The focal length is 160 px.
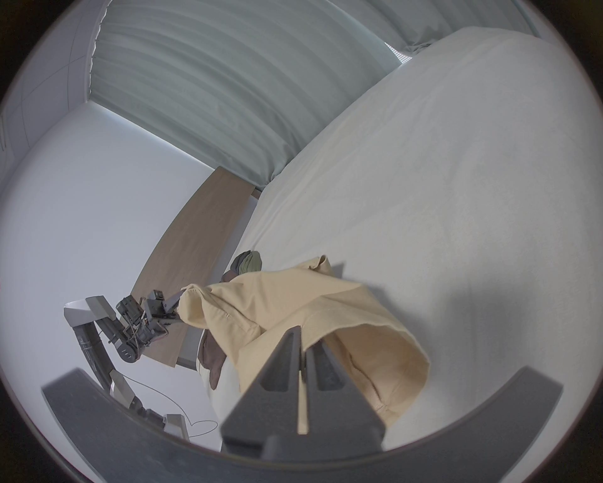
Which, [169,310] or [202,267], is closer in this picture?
[169,310]

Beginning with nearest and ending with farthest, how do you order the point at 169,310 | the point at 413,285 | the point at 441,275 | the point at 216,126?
1. the point at 441,275
2. the point at 413,285
3. the point at 169,310
4. the point at 216,126

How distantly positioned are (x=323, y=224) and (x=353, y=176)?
0.131 m

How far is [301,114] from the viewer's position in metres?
0.907

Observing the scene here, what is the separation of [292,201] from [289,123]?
755mm

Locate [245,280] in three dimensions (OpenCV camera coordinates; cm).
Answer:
(-10.2, 6.9, 28.6)

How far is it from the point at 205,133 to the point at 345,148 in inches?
48.42

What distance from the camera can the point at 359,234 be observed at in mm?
246

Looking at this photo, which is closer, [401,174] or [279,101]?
[401,174]

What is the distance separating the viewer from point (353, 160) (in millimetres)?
382

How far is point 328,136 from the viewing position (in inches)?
28.18

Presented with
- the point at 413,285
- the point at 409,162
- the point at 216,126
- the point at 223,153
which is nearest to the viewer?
the point at 413,285

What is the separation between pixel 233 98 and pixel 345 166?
1.049 meters

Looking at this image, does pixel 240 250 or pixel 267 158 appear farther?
pixel 267 158

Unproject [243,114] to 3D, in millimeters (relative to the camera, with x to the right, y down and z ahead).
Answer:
(-408, -895, 925)

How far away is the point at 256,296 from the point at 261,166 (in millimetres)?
1278

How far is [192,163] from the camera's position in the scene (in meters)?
1.224

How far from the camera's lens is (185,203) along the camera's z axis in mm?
1088

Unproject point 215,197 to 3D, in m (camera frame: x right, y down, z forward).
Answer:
(-0.680, -0.350, 1.172)

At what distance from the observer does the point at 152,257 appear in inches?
30.65

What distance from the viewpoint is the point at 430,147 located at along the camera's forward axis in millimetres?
193

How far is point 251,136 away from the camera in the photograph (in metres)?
1.073

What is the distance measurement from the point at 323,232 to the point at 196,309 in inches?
11.94
